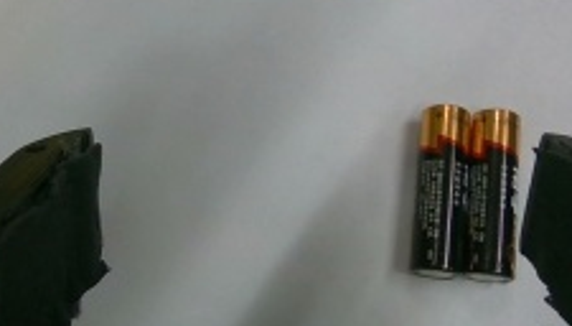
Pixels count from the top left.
Of pixel <542, 235> and the batteries at <466, 192>, which is a longer way from the camera? Reply in plain English.
Of pixel <542, 235> and the batteries at <466, 192>, the one farther from the camera is the batteries at <466, 192>.
Of pixel <430, 245> and pixel <377, 49>, which is a longer way from the camera? Reply in plain English.
Of pixel <430, 245> and pixel <377, 49>, the one farther from the camera is pixel <377, 49>.
Of pixel <530, 205> and pixel <82, 67>, which is a longer way from the camera? Reply in plain English.
Of pixel <530, 205> and pixel <82, 67>, the one farther from the camera is pixel <82, 67>.
What's the camera depth reading for pixel <214, 16>? Reply in plain English.
Pixel <214, 16> appears at a camera distance of 185mm.
Distance from camera to pixel <522, 14>: does it exceed 300mm?
No
